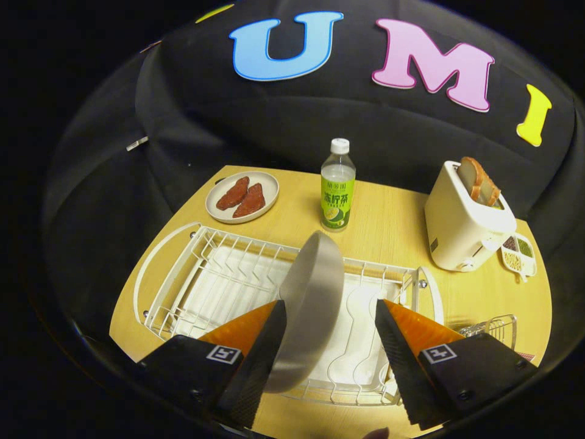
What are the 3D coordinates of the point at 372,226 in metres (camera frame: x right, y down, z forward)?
(0.169, 0.017, 0.402)

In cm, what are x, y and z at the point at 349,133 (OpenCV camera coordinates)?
(14.6, -27.7, 49.4)

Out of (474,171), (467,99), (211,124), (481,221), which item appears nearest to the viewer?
(481,221)

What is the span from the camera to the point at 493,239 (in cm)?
19.0

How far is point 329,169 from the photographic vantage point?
30.9 centimetres

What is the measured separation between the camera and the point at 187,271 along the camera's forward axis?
1.146 feet

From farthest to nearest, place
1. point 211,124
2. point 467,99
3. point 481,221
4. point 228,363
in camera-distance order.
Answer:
point 211,124 → point 467,99 → point 481,221 → point 228,363

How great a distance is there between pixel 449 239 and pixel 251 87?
2.170ft

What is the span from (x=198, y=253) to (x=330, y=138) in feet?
1.568

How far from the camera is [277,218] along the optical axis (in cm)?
44.7

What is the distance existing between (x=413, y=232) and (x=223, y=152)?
0.688 metres

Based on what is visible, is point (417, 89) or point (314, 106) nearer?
point (417, 89)

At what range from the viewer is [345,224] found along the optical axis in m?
0.388

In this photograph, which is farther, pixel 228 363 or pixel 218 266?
pixel 218 266

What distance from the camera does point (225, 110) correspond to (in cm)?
53.9

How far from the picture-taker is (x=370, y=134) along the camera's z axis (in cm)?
47.4

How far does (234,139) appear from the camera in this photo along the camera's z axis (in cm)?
62.8

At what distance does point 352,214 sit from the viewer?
0.434 metres

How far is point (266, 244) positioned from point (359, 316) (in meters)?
0.191

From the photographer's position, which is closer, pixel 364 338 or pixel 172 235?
pixel 364 338

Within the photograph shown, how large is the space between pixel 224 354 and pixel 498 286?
486mm

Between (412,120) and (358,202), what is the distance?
0.305 metres

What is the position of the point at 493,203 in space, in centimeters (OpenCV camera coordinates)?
(33.8, -3.9, 21.0)
